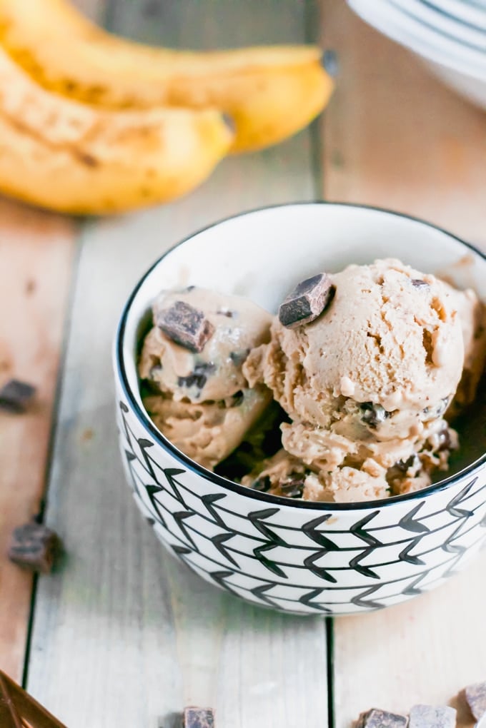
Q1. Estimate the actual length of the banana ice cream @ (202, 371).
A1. About 53 millimeters.

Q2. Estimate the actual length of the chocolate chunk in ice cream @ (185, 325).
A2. About 17 millimeters.

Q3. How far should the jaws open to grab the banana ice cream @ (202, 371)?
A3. About 37 millimeters.

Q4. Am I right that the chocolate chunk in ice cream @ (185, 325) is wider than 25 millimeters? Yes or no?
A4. No.

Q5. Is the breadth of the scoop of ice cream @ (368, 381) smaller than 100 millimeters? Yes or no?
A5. Yes.

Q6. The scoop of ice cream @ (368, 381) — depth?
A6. About 329 millimeters.

